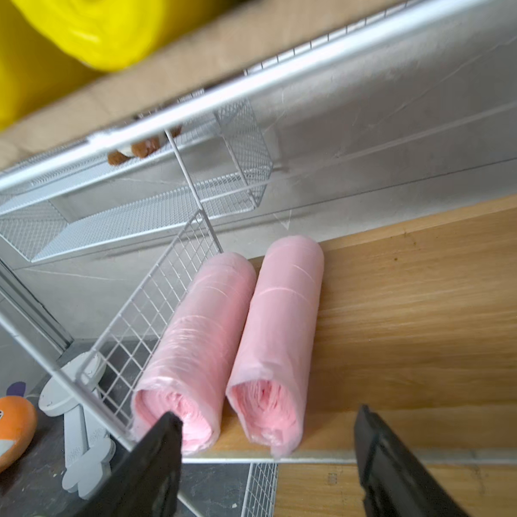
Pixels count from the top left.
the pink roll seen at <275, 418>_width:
3.8cm
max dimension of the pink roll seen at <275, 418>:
13.3cm
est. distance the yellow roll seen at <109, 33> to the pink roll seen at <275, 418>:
15.9cm
